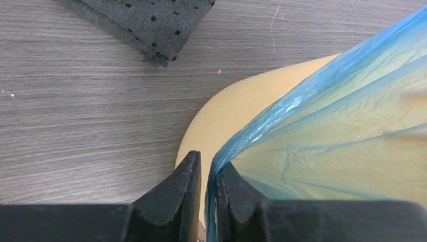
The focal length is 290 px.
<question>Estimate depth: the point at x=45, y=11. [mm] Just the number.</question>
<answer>228</answer>
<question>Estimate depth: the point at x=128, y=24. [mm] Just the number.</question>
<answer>223</answer>
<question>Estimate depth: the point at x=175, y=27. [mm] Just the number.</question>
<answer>229</answer>
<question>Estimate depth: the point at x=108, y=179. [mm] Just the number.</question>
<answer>254</answer>
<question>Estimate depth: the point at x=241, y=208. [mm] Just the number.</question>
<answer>78</answer>
